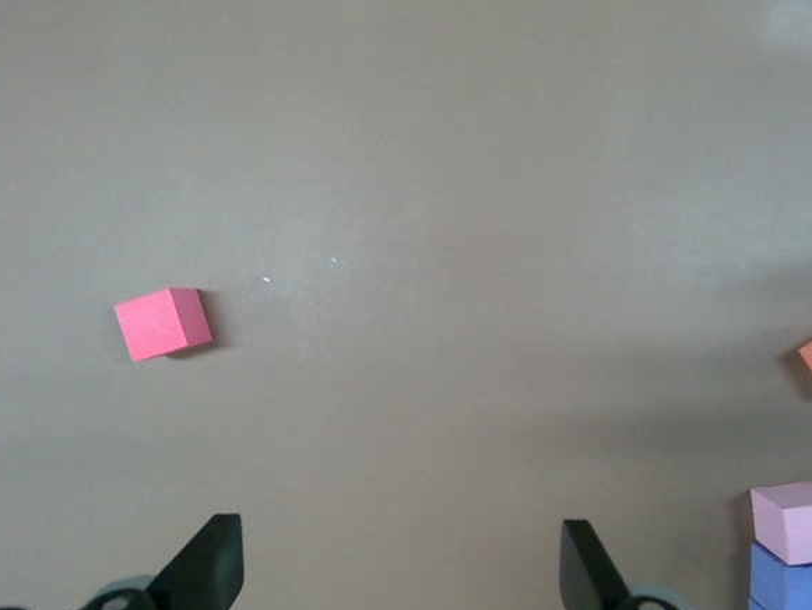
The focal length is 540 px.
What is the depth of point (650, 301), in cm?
58.1
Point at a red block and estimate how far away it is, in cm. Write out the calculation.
Location: (164, 322)
Edge pixels: (154, 293), (173, 353)
Span in the image = √((173 - 154)² + (353 - 293)²) = 63 px
Real span ≈ 6.2 cm
Depth = focal length × real span / span in the image = 540 × 6.2 / 63 = 53.1 cm
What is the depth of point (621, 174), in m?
0.572
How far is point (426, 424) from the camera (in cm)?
59.7
